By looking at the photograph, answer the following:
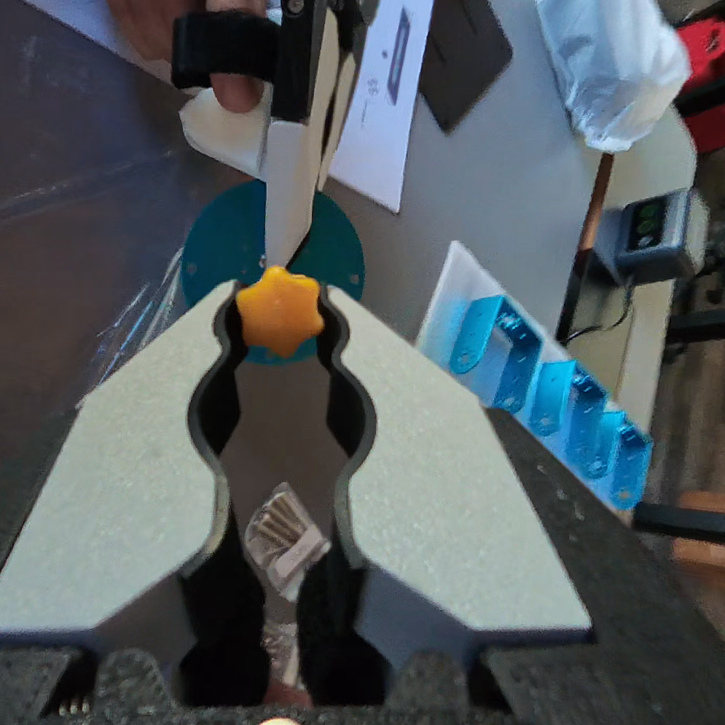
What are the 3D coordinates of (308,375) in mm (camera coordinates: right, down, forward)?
(-34, 6, 331)

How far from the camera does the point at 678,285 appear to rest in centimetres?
200.5

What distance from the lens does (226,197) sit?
0.796 ft

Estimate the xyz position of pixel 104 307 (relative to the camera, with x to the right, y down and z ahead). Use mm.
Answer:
(-119, -26, 252)

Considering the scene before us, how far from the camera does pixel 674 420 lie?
8.311 ft

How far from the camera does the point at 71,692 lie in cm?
5.7

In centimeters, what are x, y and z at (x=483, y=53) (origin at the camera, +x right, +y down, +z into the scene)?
(8.9, -24.4, 47.3)

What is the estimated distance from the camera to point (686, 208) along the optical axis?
1.872 feet

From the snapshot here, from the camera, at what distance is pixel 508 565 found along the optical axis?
2.88 inches

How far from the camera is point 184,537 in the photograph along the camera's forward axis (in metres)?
0.071

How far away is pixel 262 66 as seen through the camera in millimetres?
211

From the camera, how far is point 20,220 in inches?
9.04
